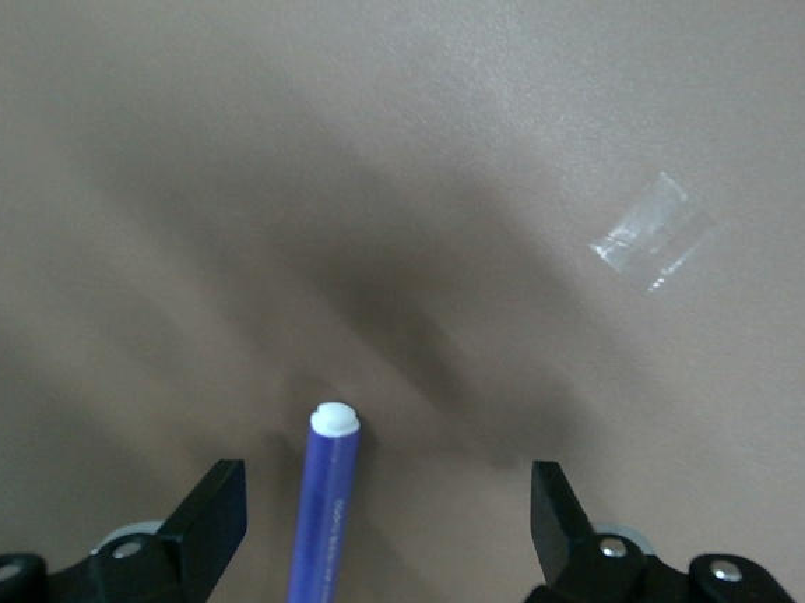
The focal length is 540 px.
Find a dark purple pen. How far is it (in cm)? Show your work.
Pixel: (327, 505)
Endpoints: (299, 500), (347, 506)
Apparent size = sqrt((347 - 299)**2 + (506 - 500)**2) = 48 px
Actual size ~ 1.6 cm
Depth = focal length * actual size / apparent size = 540 * 1.6 / 48 = 18.0 cm
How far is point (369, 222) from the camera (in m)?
0.159
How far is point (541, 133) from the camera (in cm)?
15.1
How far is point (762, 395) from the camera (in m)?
0.162
